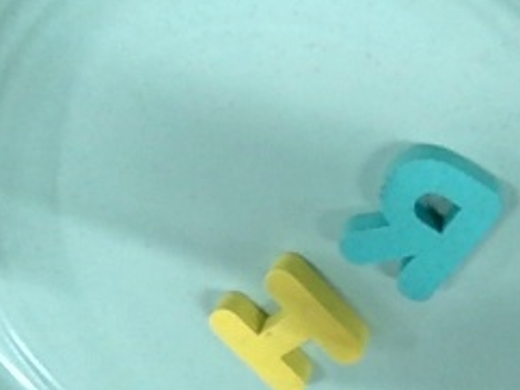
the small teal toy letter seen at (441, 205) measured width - 2.4 cm
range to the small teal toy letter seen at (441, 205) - 19.3 cm
